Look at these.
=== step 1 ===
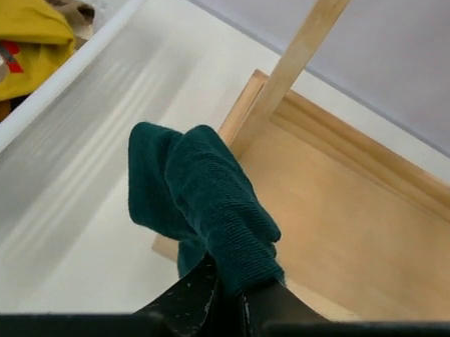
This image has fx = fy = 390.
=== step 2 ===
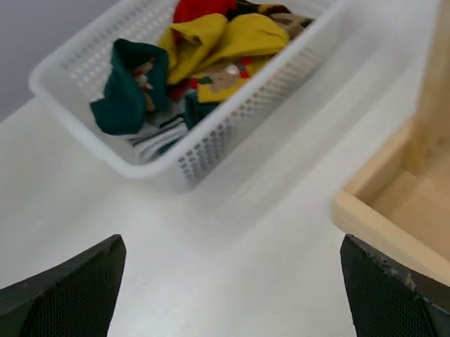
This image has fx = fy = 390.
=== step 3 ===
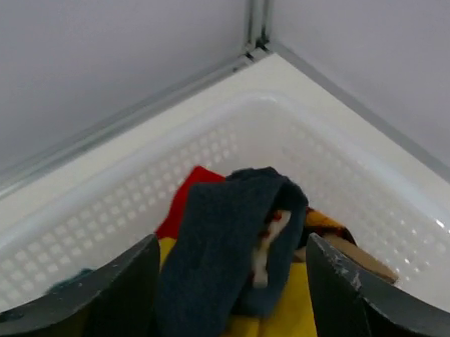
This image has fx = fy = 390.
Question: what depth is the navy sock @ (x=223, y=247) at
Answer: 26.2 cm

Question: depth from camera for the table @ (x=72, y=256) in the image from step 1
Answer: 33.4 cm

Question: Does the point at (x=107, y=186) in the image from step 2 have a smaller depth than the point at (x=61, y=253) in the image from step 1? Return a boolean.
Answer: false

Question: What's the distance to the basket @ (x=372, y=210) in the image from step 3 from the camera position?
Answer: 32.0 cm

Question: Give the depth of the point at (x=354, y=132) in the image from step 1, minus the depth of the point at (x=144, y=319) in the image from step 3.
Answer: 33.8 cm

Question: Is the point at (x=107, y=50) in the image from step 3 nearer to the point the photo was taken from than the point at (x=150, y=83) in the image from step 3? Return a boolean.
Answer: true

